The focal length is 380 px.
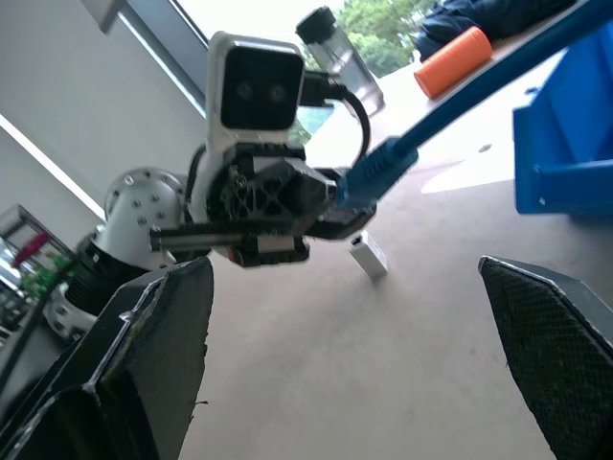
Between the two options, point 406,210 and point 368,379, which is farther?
point 406,210

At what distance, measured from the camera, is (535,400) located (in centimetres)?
7.7

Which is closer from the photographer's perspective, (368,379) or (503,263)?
(503,263)

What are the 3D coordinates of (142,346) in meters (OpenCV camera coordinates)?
(-0.026, 0.019, 0.062)

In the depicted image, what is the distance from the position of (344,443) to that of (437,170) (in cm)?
26.2

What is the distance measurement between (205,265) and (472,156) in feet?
1.04

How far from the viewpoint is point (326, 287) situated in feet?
1.11

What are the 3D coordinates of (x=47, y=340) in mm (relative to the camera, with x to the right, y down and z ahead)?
(-183, 80, 269)

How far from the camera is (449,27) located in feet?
1.95

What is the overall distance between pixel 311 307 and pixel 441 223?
12.8cm

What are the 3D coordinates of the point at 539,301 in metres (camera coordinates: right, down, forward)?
(0.048, 0.014, 0.074)

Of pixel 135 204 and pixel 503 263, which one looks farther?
pixel 135 204

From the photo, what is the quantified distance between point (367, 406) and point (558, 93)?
0.23 meters

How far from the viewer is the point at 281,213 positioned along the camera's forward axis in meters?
0.16

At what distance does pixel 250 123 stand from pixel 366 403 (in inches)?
6.78

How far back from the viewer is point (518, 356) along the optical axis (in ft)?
0.27

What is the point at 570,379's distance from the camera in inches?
2.63

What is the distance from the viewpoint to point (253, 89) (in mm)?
191

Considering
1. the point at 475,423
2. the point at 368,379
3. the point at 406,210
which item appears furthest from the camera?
the point at 406,210

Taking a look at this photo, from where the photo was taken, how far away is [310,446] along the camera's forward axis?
0.22 metres

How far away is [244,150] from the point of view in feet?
0.66

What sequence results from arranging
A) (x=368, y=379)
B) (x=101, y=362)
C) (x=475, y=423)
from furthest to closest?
(x=368, y=379)
(x=475, y=423)
(x=101, y=362)
